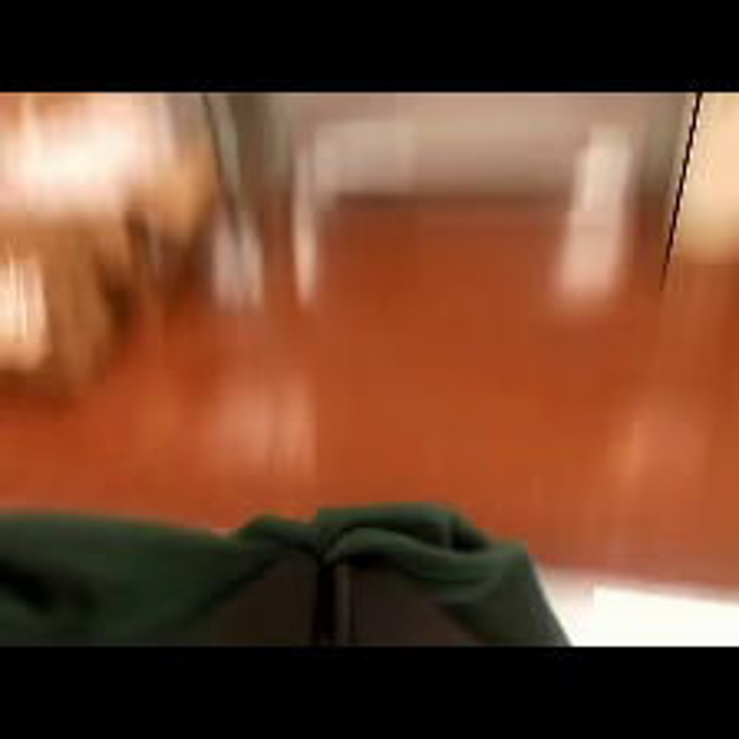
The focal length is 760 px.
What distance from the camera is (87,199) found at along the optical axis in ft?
4.946

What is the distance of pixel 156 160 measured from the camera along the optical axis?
1.517 m

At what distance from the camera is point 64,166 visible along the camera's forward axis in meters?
1.485

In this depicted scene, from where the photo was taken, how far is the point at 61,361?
1499 mm

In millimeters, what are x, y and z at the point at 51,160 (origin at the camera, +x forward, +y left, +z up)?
(1483, 526, 493)

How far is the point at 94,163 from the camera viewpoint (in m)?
1.483

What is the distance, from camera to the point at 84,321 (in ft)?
4.960

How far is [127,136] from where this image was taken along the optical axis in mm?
1475

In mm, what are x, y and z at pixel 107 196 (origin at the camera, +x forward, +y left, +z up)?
(1512, 426, 431)

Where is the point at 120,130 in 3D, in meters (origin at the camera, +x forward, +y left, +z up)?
(1.467, 0.387, 0.546)

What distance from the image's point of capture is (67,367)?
1512 mm

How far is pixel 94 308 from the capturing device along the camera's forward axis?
1.518 m
